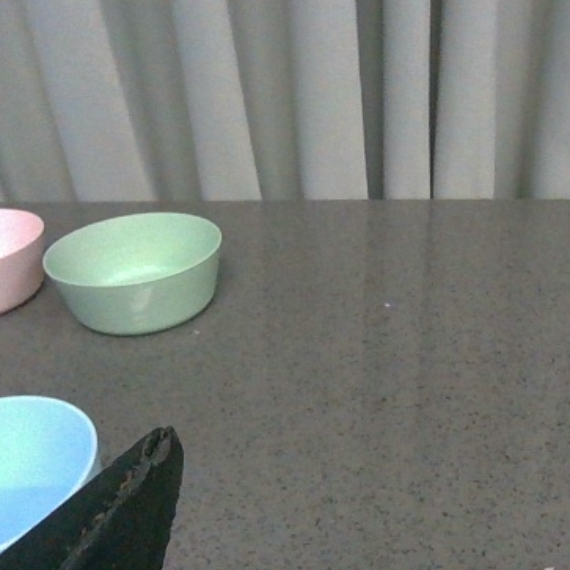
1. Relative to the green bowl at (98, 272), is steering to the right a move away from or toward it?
away from
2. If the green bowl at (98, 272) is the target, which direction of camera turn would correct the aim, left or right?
left
